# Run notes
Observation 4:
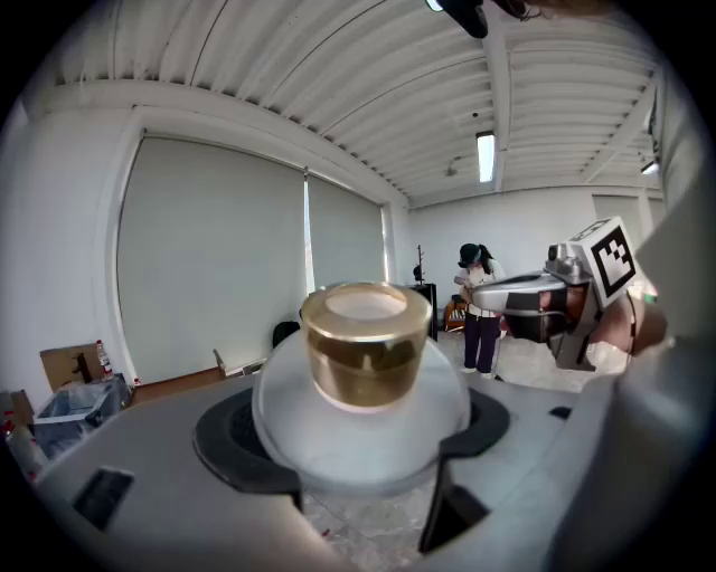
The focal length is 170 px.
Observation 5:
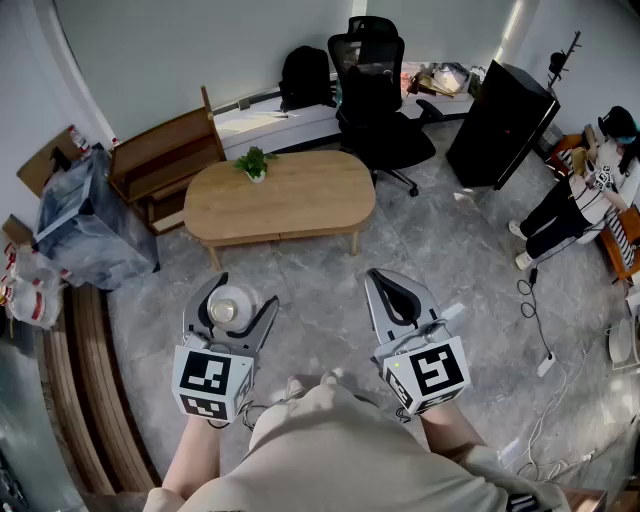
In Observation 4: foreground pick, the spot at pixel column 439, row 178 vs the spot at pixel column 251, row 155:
spot at pixel column 251, row 155
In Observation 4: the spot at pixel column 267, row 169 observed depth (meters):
1.51
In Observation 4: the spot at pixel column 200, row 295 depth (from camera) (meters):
1.08
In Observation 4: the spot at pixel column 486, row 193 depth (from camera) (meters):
2.87
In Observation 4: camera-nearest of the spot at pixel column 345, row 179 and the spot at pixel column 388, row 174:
spot at pixel column 345, row 179
